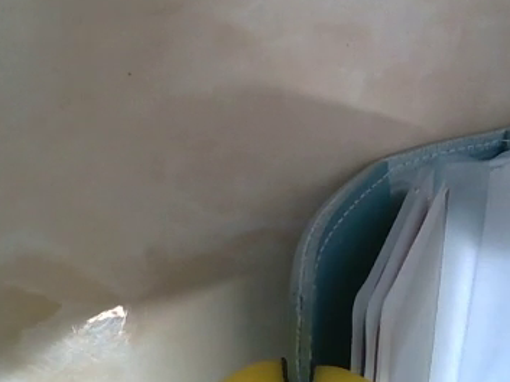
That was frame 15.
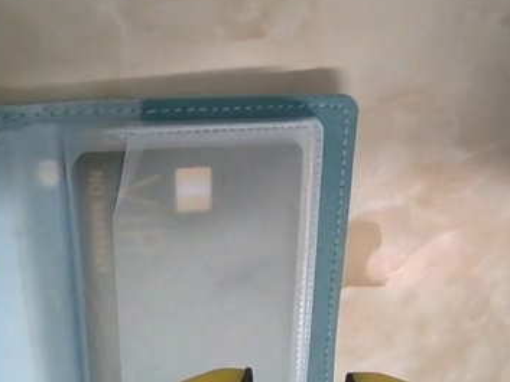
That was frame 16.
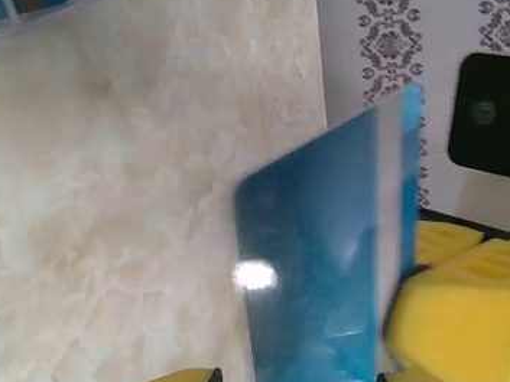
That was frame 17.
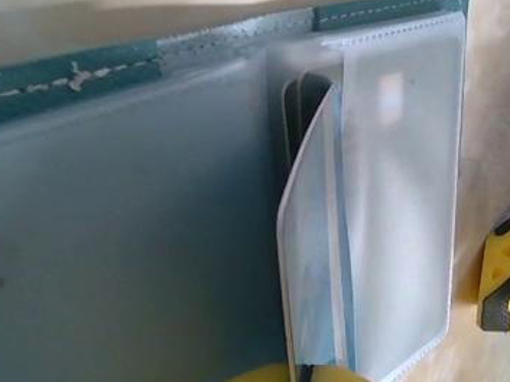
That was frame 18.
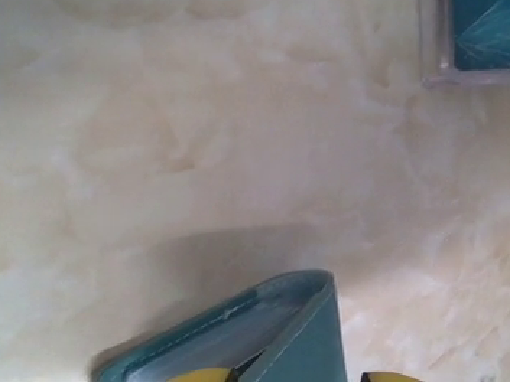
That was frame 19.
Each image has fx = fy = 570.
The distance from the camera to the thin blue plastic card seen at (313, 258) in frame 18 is 10 cm.
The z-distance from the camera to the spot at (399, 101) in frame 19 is 22 cm.
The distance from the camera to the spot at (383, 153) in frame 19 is 22 cm.
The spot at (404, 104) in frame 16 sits 17 cm from the camera.
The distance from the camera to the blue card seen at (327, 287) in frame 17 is 10 cm.
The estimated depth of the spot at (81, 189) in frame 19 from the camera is 15 cm.
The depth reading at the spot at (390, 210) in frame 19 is 23 cm.
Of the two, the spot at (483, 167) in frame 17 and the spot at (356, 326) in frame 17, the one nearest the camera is the spot at (356, 326) in frame 17.
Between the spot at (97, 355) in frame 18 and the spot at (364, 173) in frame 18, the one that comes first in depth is the spot at (97, 355) in frame 18.
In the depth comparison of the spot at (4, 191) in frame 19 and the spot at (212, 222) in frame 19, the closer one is the spot at (4, 191) in frame 19.
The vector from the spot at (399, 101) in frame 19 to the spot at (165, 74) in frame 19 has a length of 10 cm.
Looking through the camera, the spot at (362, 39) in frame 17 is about 64 cm away.
